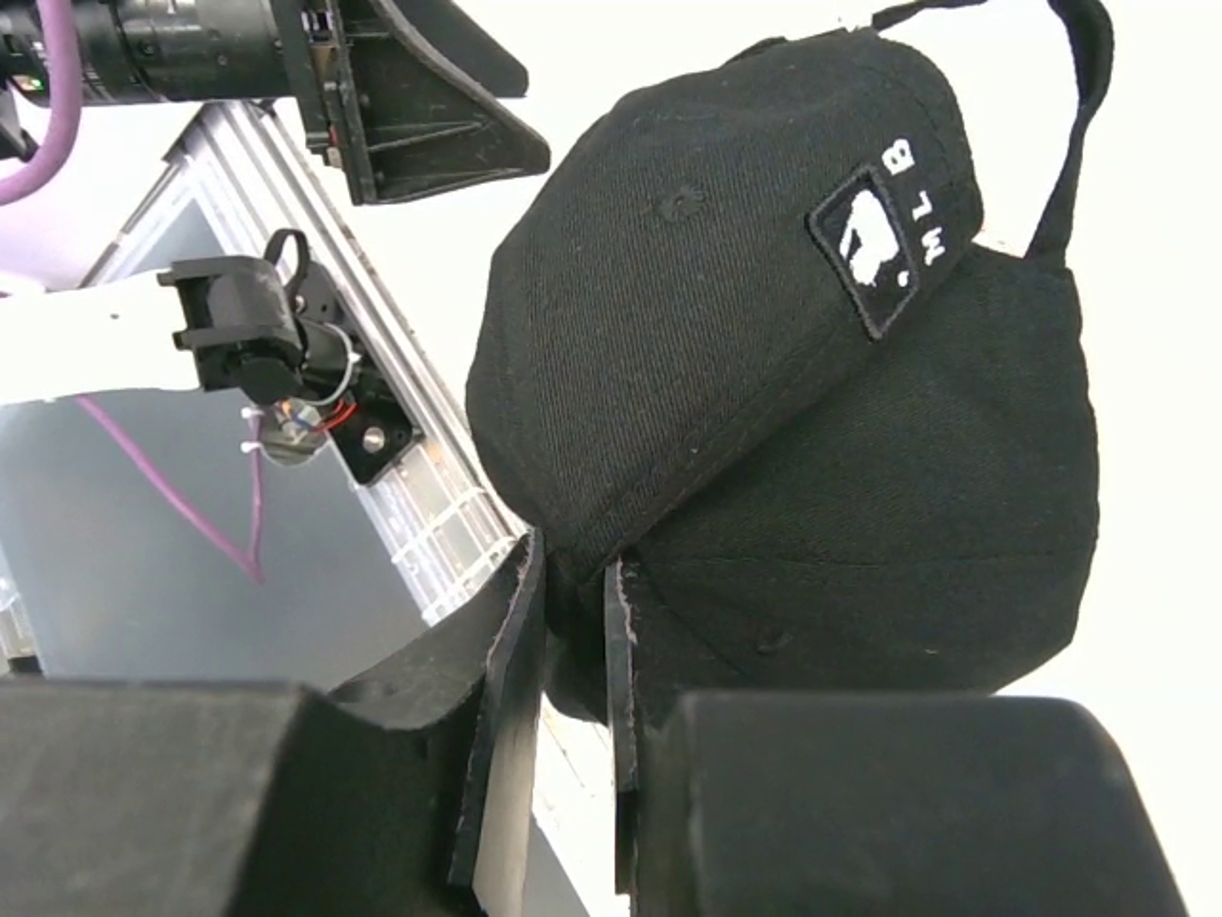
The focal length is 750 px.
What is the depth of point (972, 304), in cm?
15.8
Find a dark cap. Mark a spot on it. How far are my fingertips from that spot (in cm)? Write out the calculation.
Where the fingertips would meet: pixel (579, 553), depth ≈ 14.9 cm
Dark cap: pixel (833, 440), depth ≈ 15.4 cm
Ahead = object depth - fingertip depth = 15.4 - 14.9 = 0.5 cm
Right of the fingertips ≈ 5.2 cm
Down from the fingertips ≈ -2.3 cm
Distance = √(ahead² + right² + down²) = √(0.5² + 5.2² + (-2.3)²) = 5.7 cm
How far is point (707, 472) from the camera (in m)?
0.14
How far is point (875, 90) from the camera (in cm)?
14.0
